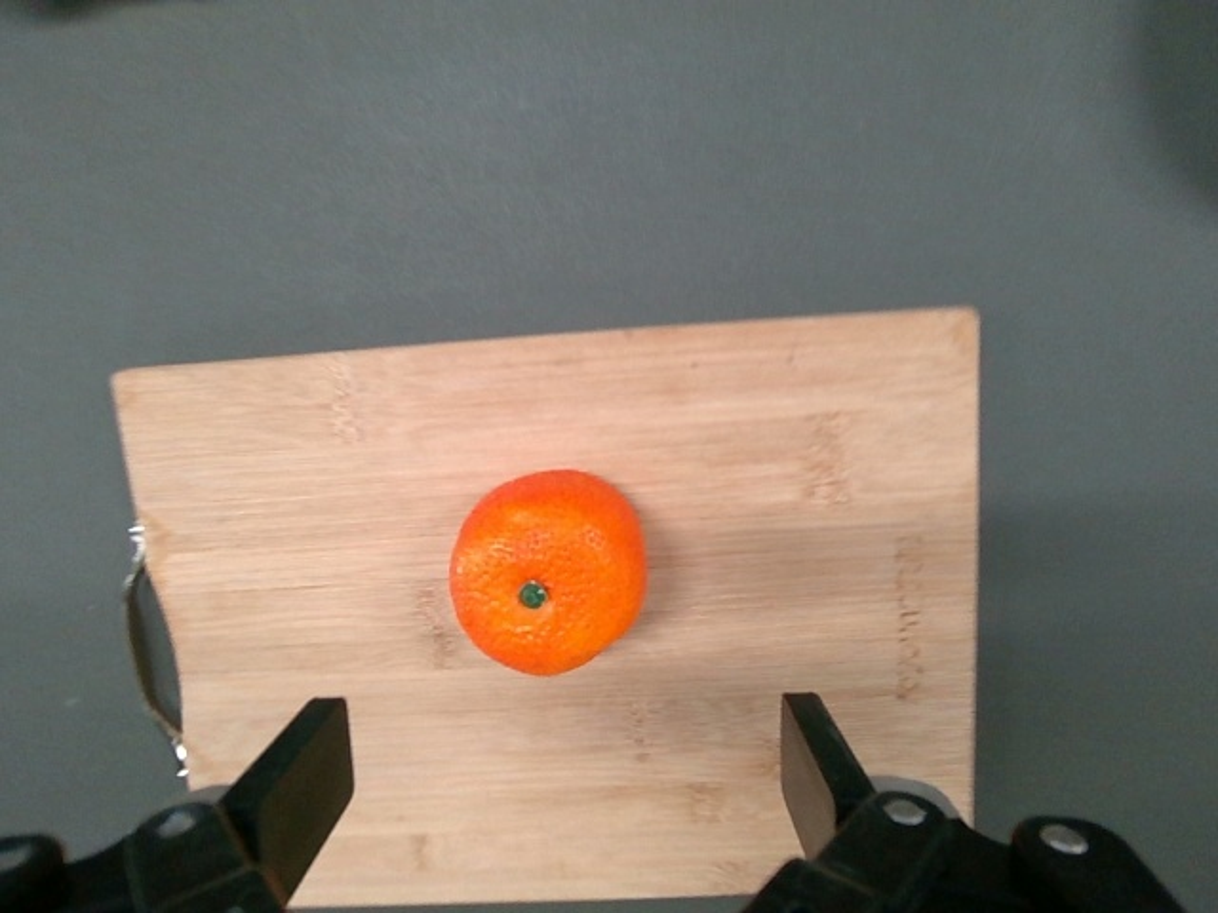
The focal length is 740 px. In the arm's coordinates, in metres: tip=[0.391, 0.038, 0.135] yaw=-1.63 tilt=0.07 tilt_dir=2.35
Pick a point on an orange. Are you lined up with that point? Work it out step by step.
Orange: pixel (549, 569)
Where the gripper would land: (594, 622)
Gap right in the image ≈ -0.014 m
Gap up in the image ≈ 0.018 m
Image right, in the arm's axes = (cos(yaw), sin(yaw)) = (cos(-1.63), sin(-1.63)) = (-0.059, -0.998)
Image up, in the arm's axes = (-sin(yaw), cos(yaw)) = (0.998, -0.059)
Move = gap right · image right + gap up · image up = -0.014 · (-0.059, -0.998) + 0.018 · (0.998, -0.059) = (0.019, 0.013) m
New position = tip + move = (0.391, 0.038) + (0.019, 0.013) = (0.410, 0.051) m
Distance to move = √(0.019² + 0.013²) = 0.023 m
Lined up (within 0.02 m)? 0.023 ≥ 0.02, so no
